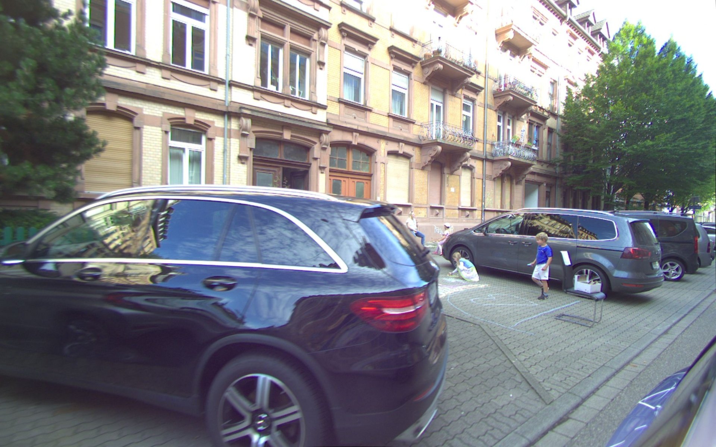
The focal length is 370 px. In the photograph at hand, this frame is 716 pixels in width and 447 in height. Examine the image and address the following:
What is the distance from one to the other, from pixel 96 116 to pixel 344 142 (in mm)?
8235

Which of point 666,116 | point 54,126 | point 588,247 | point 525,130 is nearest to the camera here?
point 54,126

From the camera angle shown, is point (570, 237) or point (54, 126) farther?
point (570, 237)

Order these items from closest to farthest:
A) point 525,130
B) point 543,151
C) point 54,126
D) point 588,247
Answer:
point 54,126 → point 588,247 → point 525,130 → point 543,151

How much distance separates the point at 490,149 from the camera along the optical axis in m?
21.2

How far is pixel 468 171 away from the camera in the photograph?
20.4 metres

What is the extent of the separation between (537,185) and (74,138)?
88.9 feet

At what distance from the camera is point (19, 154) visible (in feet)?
21.1

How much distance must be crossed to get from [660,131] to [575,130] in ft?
15.9

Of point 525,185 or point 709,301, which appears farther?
point 525,185

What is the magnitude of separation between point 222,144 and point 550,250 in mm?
9390

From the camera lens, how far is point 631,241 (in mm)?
6811

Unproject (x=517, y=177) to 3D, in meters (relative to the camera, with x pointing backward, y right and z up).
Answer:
(-23.25, 10.32, 2.56)

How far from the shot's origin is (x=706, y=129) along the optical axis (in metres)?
22.1

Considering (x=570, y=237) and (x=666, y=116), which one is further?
(x=666, y=116)

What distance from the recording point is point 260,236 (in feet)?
7.24

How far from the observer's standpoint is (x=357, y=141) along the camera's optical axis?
48.8 feet

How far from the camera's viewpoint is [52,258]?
2.66 m

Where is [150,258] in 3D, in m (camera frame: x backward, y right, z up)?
(-2.35, -1.28, -0.24)

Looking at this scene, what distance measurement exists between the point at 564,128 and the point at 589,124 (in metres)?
5.74

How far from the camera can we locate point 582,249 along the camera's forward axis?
7.34 metres

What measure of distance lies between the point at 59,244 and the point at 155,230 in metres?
0.94

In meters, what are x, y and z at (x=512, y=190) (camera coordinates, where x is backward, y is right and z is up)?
(-23.31, 10.01, 1.73)
